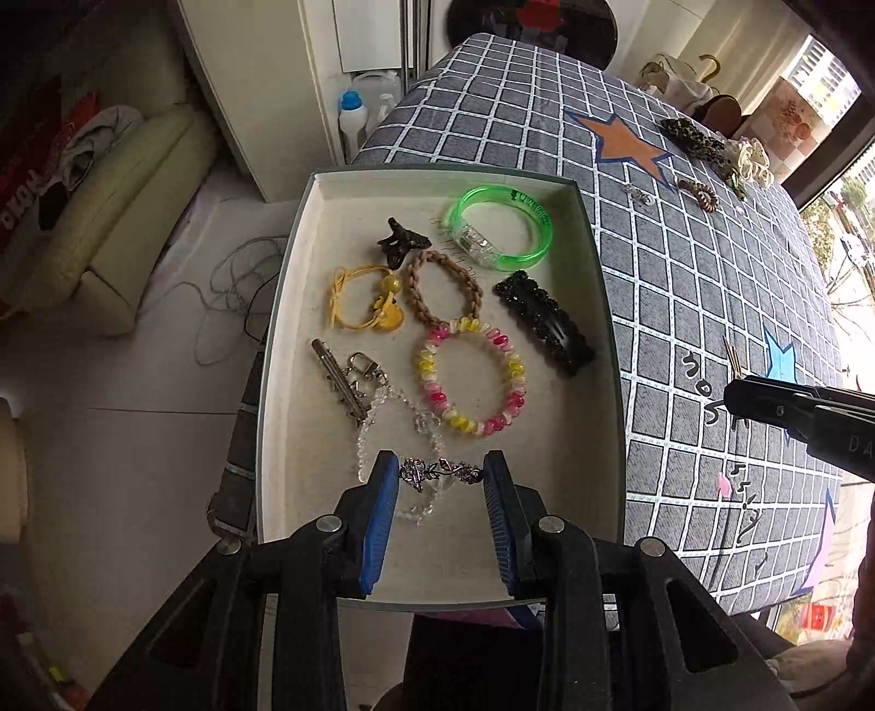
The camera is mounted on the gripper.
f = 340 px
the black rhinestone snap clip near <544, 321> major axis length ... 0.08m
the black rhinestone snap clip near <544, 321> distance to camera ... 0.22m
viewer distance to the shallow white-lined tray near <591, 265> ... 0.22m
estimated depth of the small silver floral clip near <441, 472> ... 0.13m
